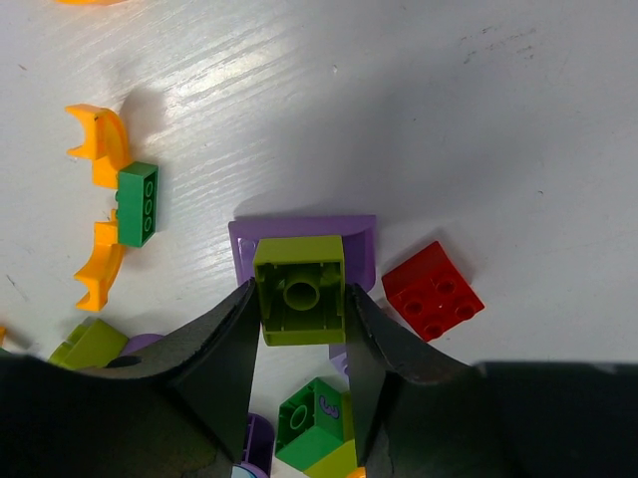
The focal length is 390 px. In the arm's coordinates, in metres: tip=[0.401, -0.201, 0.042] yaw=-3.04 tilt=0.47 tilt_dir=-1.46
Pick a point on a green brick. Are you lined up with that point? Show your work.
Green brick: pixel (300, 278)
Spot straight below the gripper: (302, 287)
Offset right in the image ≈ 0.000 m
Offset up in the image ≈ 0.006 m
Image right, in the arm's axes = (cos(yaw), sin(yaw)) = (cos(-3.04), sin(-3.04)) = (-0.995, -0.101)
Image up, in the arm's axes = (-sin(yaw), cos(yaw)) = (0.101, -0.995)
Move = offset right × image right + offset up × image up = 0.000 × (-0.995, -0.101) + 0.006 × (0.101, -0.995) = (0.001, -0.006) m
Goal = tip + move = (0.401, -0.201) + (0.001, -0.006) = (0.402, -0.207) m
Distance to move = √(0.001² + (-0.006)²) = 0.006 m
Lined up (within 0.02 m)? 0.006 < 0.02, so yes
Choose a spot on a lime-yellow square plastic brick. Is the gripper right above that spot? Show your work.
Lime-yellow square plastic brick: pixel (92, 346)
Spot straight below the gripper: (302, 287)
Offset right in the image ≈ -0.101 m
Offset up in the image ≈ -0.044 m
Image right, in the arm's axes = (cos(yaw), sin(yaw)) = (cos(-3.04), sin(-3.04)) = (-0.995, -0.101)
Image up, in the arm's axes = (-sin(yaw), cos(yaw)) = (0.101, -0.995)
Move = offset right × image right + offset up × image up = -0.101 × (-0.995, -0.101) + (-0.044) × (0.101, -0.995) = (0.096, 0.054) m
Goal = tip + move = (0.401, -0.201) + (0.096, 0.054) = (0.497, -0.147) m
Distance to move = √(0.096² + 0.054²) = 0.110 m
Lined up (within 0.02 m)? 0.110 ≥ 0.02, so no
